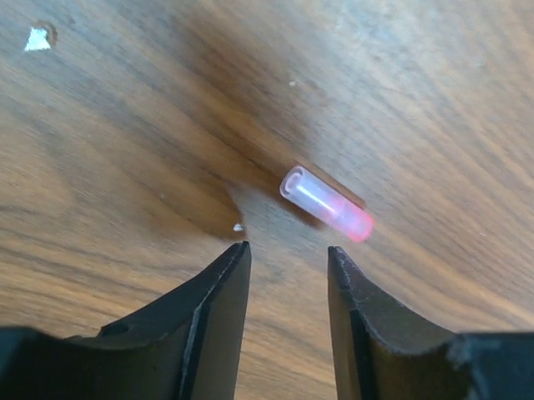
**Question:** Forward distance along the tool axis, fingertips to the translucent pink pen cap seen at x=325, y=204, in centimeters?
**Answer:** 1.3 centimeters

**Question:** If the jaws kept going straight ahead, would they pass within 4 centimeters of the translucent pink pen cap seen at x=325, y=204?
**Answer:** yep

